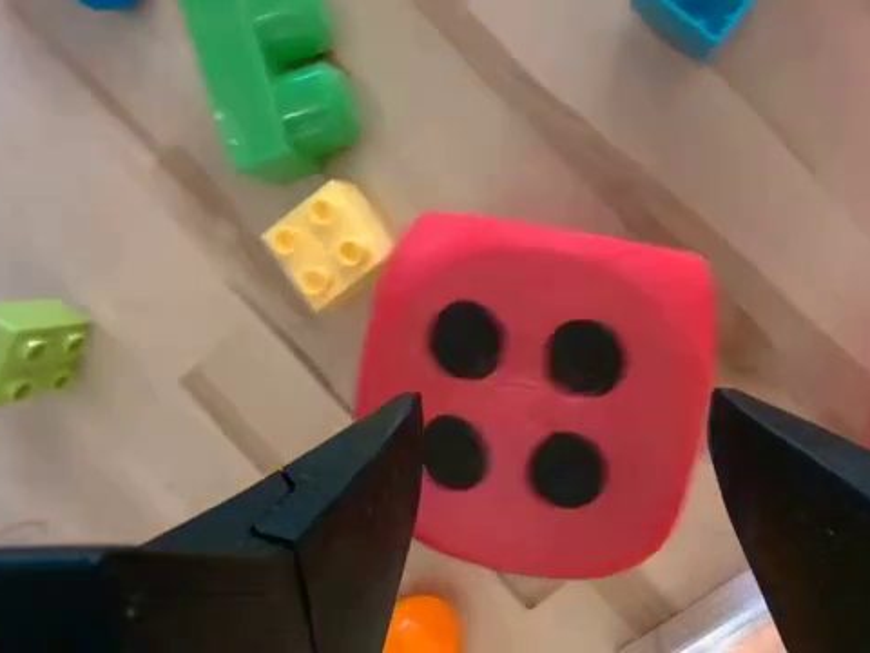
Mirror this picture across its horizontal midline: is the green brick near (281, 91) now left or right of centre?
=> Left.
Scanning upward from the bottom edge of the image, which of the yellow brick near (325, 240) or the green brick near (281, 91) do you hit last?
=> The green brick.
